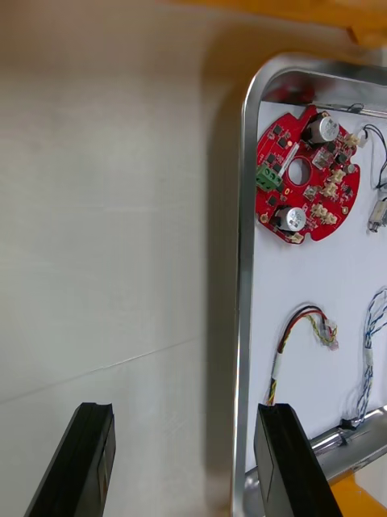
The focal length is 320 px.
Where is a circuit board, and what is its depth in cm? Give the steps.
Location: (332, 186)
Opposite edges: (307, 107), (307, 233)
Size in the image = 233 - 107 = 126 px
True size: about 8.6 cm
Distance from the camera = focal length * true size / size in the image = 320 * 8.6 / 126 = 21.8 cm
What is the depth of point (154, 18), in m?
0.164
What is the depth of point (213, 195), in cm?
20.2
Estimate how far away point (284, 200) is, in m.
0.219
